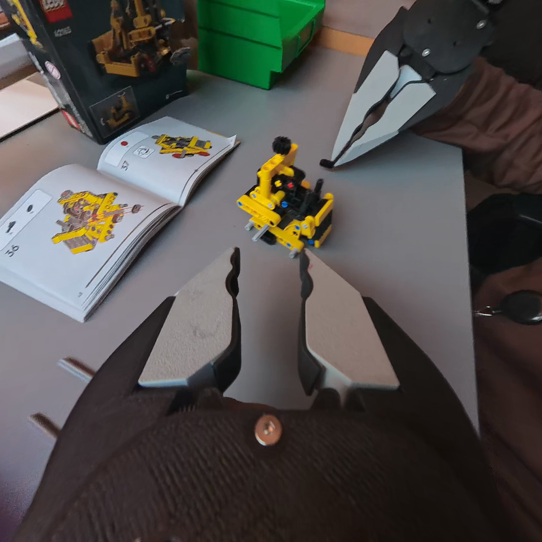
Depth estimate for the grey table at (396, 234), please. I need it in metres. I'd say 0.223 metres.
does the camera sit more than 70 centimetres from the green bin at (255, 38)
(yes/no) No.
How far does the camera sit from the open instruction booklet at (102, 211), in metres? Its depth is about 0.184 metres.
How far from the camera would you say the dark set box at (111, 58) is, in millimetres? Approximately 213 millimetres.
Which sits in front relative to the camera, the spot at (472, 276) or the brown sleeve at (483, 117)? The brown sleeve at (483, 117) is nearer the lens.
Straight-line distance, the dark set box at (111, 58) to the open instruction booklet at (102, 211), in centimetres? Estimated: 15.4 centimetres.
